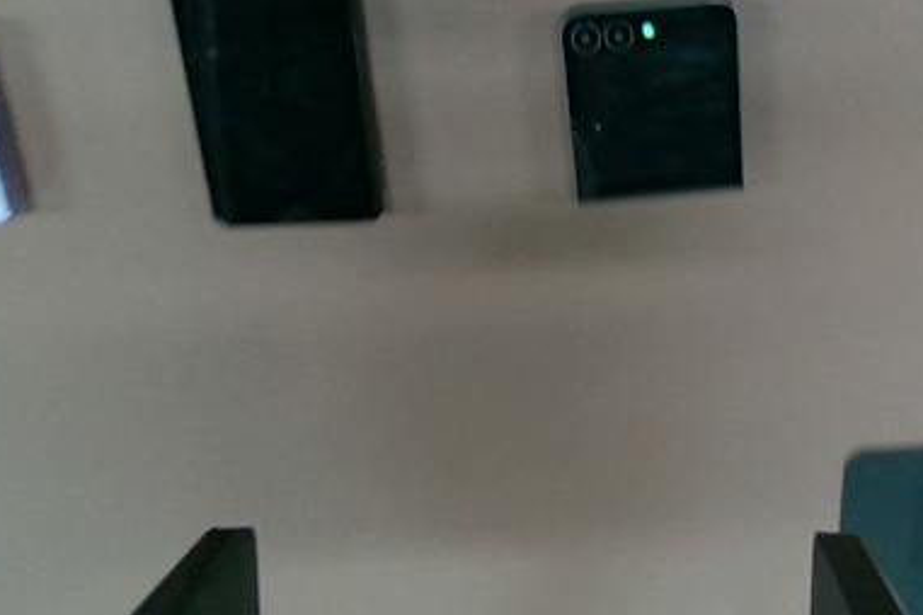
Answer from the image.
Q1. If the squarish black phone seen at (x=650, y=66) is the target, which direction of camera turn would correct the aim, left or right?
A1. right

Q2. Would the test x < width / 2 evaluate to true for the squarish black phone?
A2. no

